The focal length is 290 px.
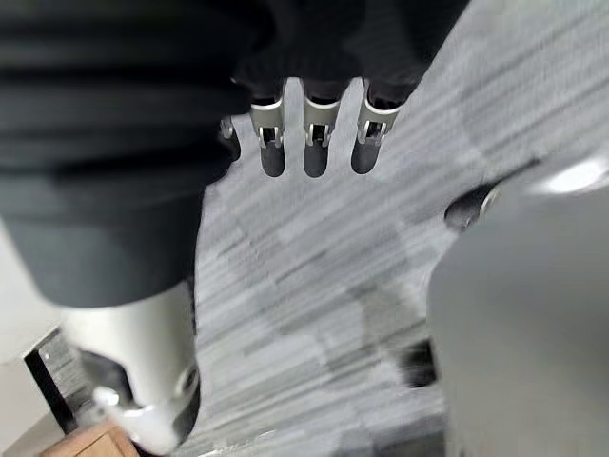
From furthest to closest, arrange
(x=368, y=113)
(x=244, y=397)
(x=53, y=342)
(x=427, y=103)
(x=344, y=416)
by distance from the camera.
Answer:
1. (x=53, y=342)
2. (x=244, y=397)
3. (x=344, y=416)
4. (x=427, y=103)
5. (x=368, y=113)

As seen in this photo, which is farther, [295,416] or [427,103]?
[295,416]

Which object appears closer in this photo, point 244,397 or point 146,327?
point 146,327

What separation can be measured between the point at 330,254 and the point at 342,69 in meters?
0.58

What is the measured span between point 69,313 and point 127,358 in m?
0.02

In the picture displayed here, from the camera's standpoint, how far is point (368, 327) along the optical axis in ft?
2.04

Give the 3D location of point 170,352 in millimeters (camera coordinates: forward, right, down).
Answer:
(95, -42, 37)

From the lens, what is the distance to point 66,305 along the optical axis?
0.240 feet

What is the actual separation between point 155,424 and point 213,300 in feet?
2.27

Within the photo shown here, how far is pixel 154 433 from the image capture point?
0.367 feet

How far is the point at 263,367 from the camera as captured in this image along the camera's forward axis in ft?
2.40

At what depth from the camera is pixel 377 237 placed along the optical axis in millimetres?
599

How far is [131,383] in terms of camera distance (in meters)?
0.09

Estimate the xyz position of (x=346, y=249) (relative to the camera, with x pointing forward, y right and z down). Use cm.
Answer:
(62.3, 10.8, 2.2)

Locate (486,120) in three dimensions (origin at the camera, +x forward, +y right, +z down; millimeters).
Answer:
(517, 342, -215)

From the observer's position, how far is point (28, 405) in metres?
0.90

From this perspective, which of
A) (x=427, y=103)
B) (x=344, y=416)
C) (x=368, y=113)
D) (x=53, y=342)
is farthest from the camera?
(x=53, y=342)

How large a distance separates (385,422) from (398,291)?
0.30m

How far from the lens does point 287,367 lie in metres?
0.70

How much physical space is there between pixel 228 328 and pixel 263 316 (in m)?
0.11

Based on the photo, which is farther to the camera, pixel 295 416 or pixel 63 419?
pixel 63 419

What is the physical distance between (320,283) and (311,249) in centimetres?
7.8

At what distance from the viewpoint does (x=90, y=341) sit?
0.261 feet
